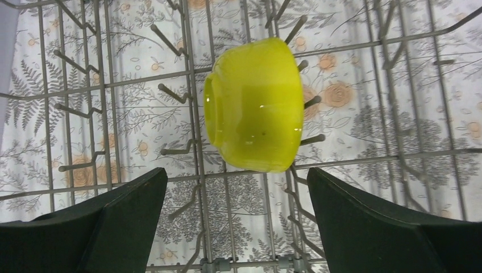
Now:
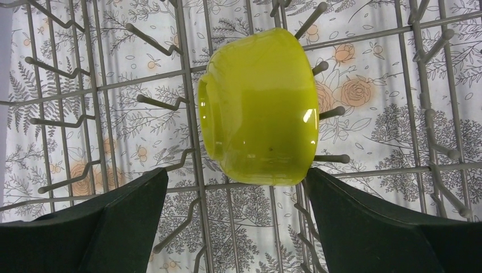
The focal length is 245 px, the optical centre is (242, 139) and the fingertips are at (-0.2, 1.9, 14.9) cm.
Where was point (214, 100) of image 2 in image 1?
[218, 94]
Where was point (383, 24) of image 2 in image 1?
[358, 39]
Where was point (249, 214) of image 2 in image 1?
[244, 203]
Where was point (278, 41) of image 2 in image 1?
[271, 47]
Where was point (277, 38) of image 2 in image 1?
[271, 45]
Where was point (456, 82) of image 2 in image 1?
[416, 89]
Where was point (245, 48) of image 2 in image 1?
[245, 52]
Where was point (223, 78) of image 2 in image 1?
[226, 77]
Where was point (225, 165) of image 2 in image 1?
[224, 151]
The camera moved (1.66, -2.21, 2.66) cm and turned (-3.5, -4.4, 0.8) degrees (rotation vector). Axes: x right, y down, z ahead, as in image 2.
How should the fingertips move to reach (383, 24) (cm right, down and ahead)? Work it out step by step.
Match in image 1: (358, 39)
Lens distortion: small
Without the rotation = (358, 39) rotated by (3.5, 4.4, -0.8) degrees = (384, 15)
Shift in y = 15 - 24 = -9 px, too small to triangulate
Depth ≈ 22.4 cm
Right of the camera ≈ 13.1 cm
Down from the camera ≈ -10.7 cm
Offset = (right, down, depth) - fingertips = (13.1, -10.7, 22.4) - (-0.2, 1.9, 14.9) = (13.3, -12.6, 7.5) cm
Between the fingers? no
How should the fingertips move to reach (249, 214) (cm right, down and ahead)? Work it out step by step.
Match in image 1: (244, 203)
Lens distortion: small
Without the rotation = (244, 203) rotated by (3.5, 4.4, -0.8) degrees = (263, 187)
Shift in y = 187 - 214 = -27 px
Pixels from centre = 187 - 139 = 48 px
Depth = (focal length · move down - pixels from centre · move ahead) / shift = (245 · (-2.21) - 48 · 2.66) / (-27) = (-541.45 - 127.68) / (-27) = -669.13 / (-27) = 24.8 cm
Right of the camera = (x - centre x) · depth / focal length = (249 - 242) · 24.8 / 245 = 0.7 cm
Down from the camera = (y - centre y) · depth / focal length = (214 - 139) · 24.8 / 245 = 7.6 cm
Offset = (right, down, depth) - fingertips = (0.7, 7.6, 24.8) - (-0.2, 1.9, 14.9) = (0.9, 5.7, 9.9) cm
Between the fingers? no
